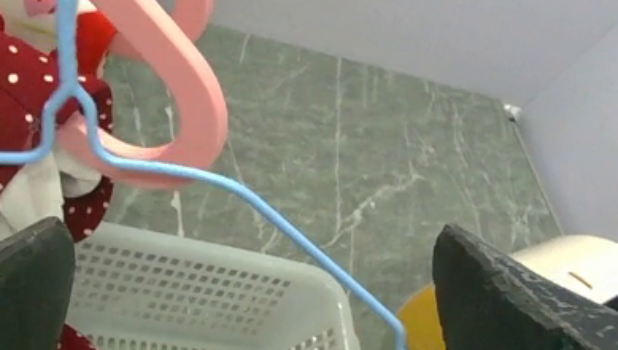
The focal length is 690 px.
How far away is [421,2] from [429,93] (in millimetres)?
166

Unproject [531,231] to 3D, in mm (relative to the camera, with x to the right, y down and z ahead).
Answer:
(317, 80, 998)

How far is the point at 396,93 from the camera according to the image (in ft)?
3.362

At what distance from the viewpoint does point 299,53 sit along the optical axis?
962 mm

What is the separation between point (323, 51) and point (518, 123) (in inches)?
15.82

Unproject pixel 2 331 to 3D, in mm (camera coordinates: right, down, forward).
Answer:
(-49, 25, 107)

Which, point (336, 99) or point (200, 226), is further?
point (336, 99)

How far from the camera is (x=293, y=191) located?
806 mm

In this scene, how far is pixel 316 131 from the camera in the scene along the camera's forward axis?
88.8 cm

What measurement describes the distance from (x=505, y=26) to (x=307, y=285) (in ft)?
1.929

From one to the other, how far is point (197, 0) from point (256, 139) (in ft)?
1.808

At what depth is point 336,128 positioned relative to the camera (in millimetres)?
910

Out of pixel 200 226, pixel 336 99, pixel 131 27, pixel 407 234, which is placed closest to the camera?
pixel 131 27

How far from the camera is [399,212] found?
0.879 m

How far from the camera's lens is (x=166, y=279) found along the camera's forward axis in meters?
0.576

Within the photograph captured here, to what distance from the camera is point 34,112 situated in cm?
22.3

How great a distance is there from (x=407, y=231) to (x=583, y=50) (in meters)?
0.468

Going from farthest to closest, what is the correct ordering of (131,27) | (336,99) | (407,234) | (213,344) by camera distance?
(336,99) > (407,234) > (213,344) > (131,27)

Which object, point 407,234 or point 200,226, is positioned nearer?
point 200,226

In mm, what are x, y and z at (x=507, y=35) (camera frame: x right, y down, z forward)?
(297, -209, 1033)

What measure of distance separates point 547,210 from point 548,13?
29.3 cm

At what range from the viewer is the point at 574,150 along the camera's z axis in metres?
1.098

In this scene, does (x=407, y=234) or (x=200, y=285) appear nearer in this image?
(x=200, y=285)
